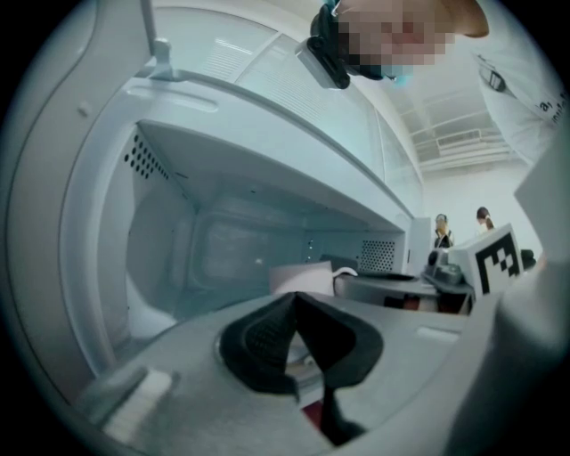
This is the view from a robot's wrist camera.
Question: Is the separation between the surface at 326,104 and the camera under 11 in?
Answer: no

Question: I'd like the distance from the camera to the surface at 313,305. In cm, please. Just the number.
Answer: 8.4

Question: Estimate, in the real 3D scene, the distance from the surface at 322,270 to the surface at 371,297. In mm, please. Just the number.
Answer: 56

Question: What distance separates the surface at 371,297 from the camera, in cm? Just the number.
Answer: 10.3

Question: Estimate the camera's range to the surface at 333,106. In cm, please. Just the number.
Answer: 68.9

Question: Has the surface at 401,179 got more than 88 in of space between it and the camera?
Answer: no

